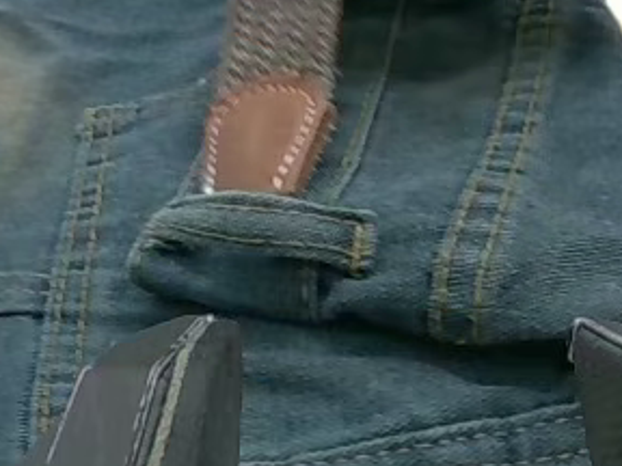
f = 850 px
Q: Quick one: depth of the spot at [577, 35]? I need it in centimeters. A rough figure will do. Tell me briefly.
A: The spot at [577, 35] appears at a camera distance of 24 centimeters.
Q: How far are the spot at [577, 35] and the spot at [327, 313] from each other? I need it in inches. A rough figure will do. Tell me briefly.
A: Between the spot at [577, 35] and the spot at [327, 313], the distance is 5 inches.
